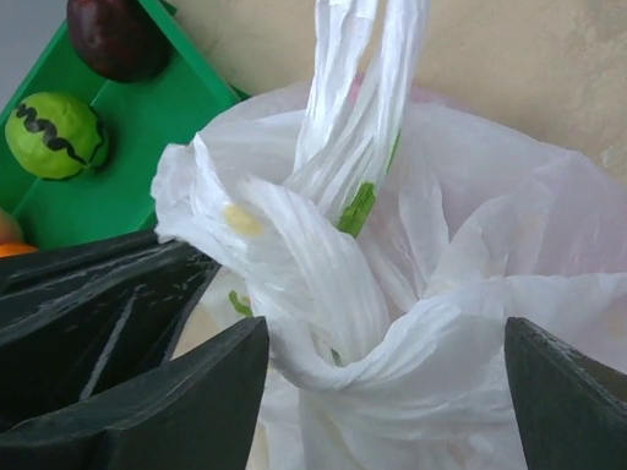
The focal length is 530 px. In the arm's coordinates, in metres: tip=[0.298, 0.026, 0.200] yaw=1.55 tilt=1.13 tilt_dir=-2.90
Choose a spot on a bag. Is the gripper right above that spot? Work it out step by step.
Bag: at (402, 227)
Where the gripper would land: (390, 335)
Error right in the image ≈ -0.013 m (as if seen from straight overhead; perspective puts the point's pixel right of the landing spot)
Error up in the image ≈ 0.042 m
Image right, in the arm's axes = (cos(yaw), sin(yaw)) = (cos(1.55), sin(1.55)) = (0.021, 1.000)
Image up, in the arm's axes = (-sin(yaw), cos(yaw)) = (-1.000, 0.021)
Move = error right × image right + error up × image up = -0.013 × (0.021, 1.000) + 0.042 × (-1.000, 0.021) = (-0.042, -0.012) m
Goal = tip + move = (0.298, 0.026) + (-0.042, -0.012) = (0.256, 0.014) m
Length of the move = √((-0.042)² + (-0.012)²) = 0.044 m
Lined up (within 0.02 m)? 0.044 ≥ 0.02, so no
